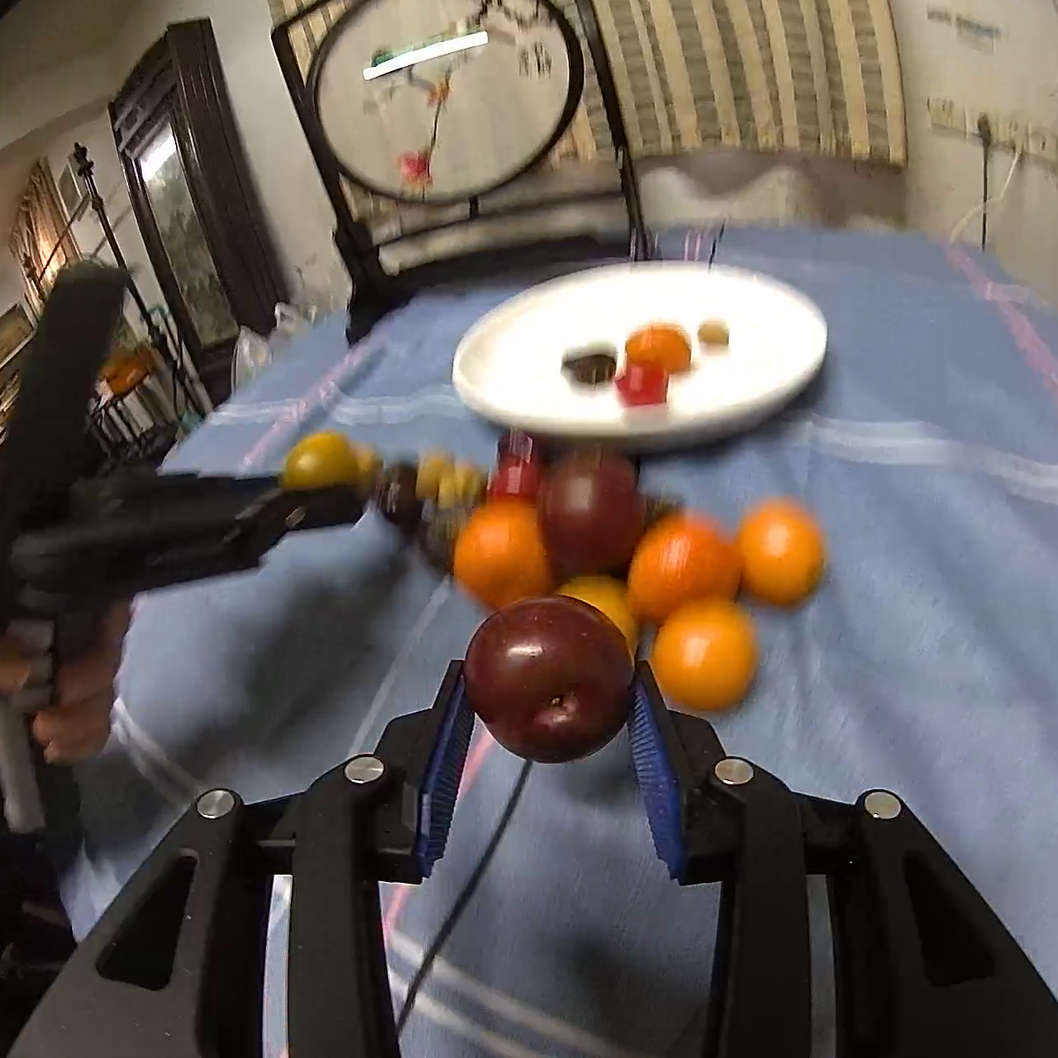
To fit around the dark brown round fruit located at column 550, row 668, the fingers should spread 1.4 inches.
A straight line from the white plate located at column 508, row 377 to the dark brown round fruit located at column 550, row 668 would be 11.6 inches long.
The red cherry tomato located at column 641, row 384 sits 10.9 inches from the camera.
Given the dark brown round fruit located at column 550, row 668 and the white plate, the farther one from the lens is the white plate.
